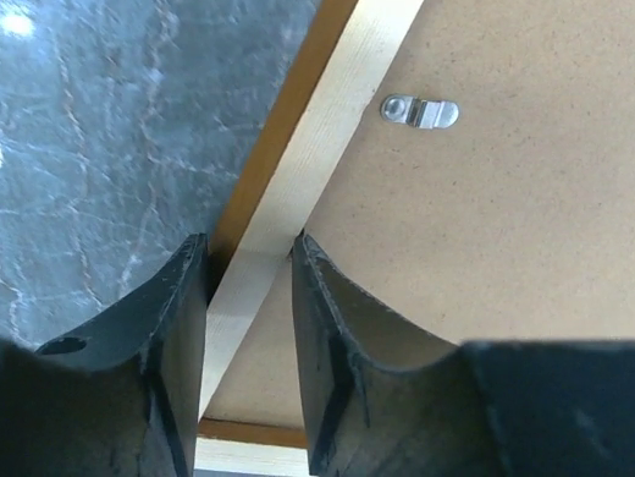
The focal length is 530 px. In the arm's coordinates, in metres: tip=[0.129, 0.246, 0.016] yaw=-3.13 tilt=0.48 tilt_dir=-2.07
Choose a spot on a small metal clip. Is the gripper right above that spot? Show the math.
Small metal clip: at (429, 115)
Where the gripper would land: (250, 244)
Offset right in the picture ~ 0.048 m
Offset up in the picture ~ 0.035 m
Picture right, in the arm's axes = (cos(yaw), sin(yaw)) = (cos(-3.13), sin(-3.13)) = (-1.000, -0.012)
Picture up, in the arm's axes = (-sin(yaw), cos(yaw)) = (0.012, -1.000)
Move = offset right * picture right + offset up * picture up = 0.048 * (-1.000, -0.012) + 0.035 * (0.012, -1.000) = (-0.048, -0.036) m
Goal = tip + move = (0.129, 0.246) + (-0.048, -0.036) = (0.081, 0.210) m
Length of the move = sqrt((-0.048)**2 + (-0.036)**2) = 0.060 m
Lined up (within 0.02 m)? 0.060 >= 0.02, so no
